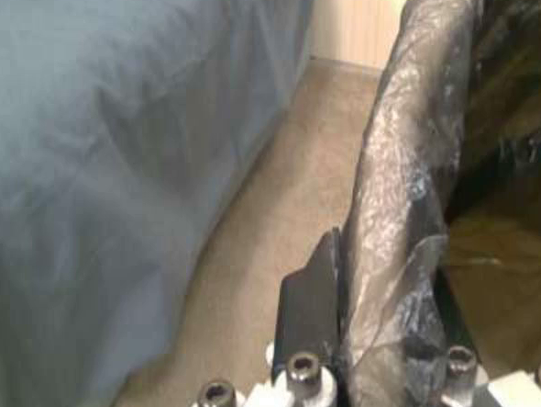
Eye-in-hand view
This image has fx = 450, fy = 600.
- camera-to-dark liner at pixel (411, 188) distance: 11 centimetres
- range to the point at (259, 186): 77 centimetres
- the point at (212, 30) camera range: 51 centimetres
- distance from the point at (165, 368) to the dark liner at pixel (411, 188): 51 centimetres
- farther of the point at (32, 265) and the point at (248, 116): the point at (248, 116)
